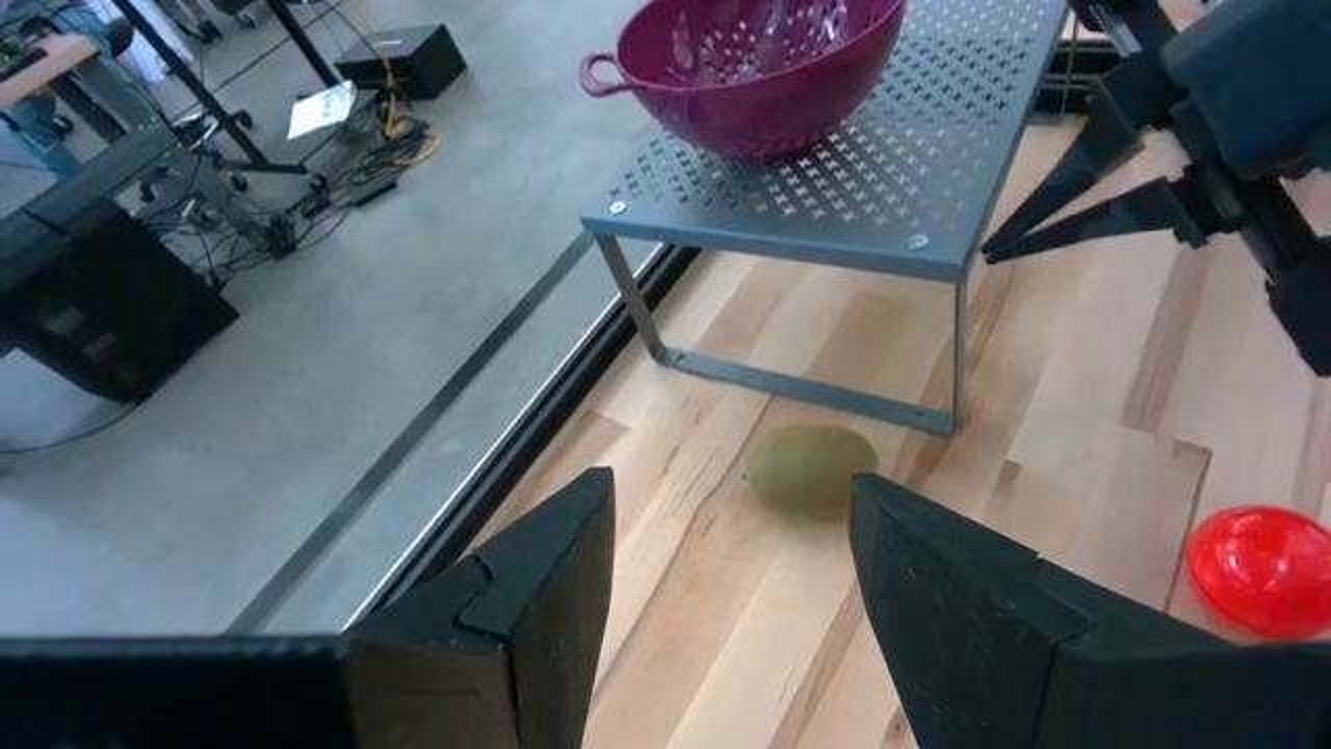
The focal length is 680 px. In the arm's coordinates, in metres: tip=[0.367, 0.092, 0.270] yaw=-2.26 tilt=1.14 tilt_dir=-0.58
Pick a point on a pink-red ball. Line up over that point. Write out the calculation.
Pink-red ball: at (1259, 566)
Going straight down, the gripper lands: below the picture
Gap right in the picture ~ 0.185 m
Gap up in the picture ~ 0.074 m
Picture right, in the arm's axes = (cos(yaw), sin(yaw)) = (cos(-2.26), sin(-2.26)) = (-0.636, -0.772)
Picture up, in the arm's axes = (-sin(yaw), cos(yaw)) = (0.772, -0.636)
Move = gap right * picture right + gap up * picture up = 0.185 * (-0.636, -0.772) + 0.074 * (0.772, -0.636) = (-0.061, -0.190) m
New position = tip + move = (0.367, 0.092) + (-0.061, -0.190) = (0.306, -0.098) m
Length of the move = sqrt((-0.061)**2 + (-0.190)**2) = 0.200 m
Already lined up (within 0.02 m)? 0.200 >= 0.02, so no
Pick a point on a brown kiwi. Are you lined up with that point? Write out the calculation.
Brown kiwi: at (814, 462)
Going straight down, the gripper lands: below the picture
Gap right in the picture ~ 0.016 m
Gap up in the picture ~ 0.156 m
Picture right, in the arm's axes = (cos(yaw), sin(yaw)) = (cos(-2.26), sin(-2.26)) = (-0.636, -0.772)
Picture up, in the arm's axes = (-sin(yaw), cos(yaw)) = (0.772, -0.636)
Move = gap right * picture right + gap up * picture up = 0.016 * (-0.636, -0.772) + 0.156 * (0.772, -0.636) = (0.110, -0.112) m
New position = tip + move = (0.367, 0.092) + (0.110, -0.112) = (0.477, -0.020) m
Length of the move = sqrt(0.110**2 + (-0.112)**2) = 0.157 m
Lined up (within 0.02 m)? 0.157 >= 0.02, so no
